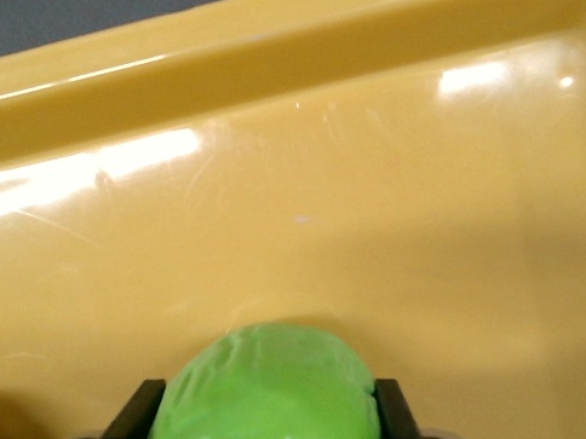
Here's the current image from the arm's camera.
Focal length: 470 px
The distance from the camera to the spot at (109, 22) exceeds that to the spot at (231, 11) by 0.027 m.
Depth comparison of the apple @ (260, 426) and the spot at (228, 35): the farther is the spot at (228, 35).
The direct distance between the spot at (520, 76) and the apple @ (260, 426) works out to 0.144 m.
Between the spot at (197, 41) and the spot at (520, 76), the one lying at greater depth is the spot at (520, 76).
